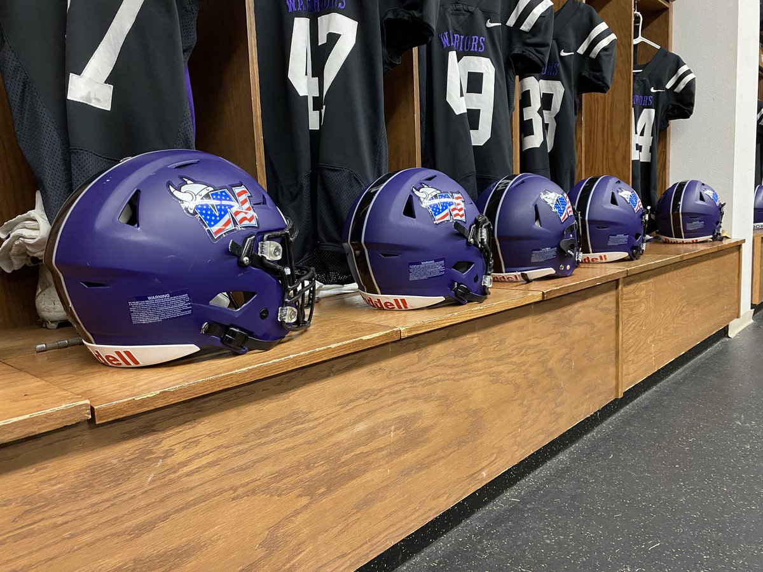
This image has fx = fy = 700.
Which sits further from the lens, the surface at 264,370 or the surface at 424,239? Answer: The surface at 424,239.
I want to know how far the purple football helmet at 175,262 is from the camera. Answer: 0.747 m.
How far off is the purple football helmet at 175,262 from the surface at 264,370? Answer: 0.150 m.
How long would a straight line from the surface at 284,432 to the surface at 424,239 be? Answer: 0.366 m.
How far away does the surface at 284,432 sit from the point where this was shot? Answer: 0.770 m.
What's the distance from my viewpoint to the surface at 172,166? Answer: 0.787 m.
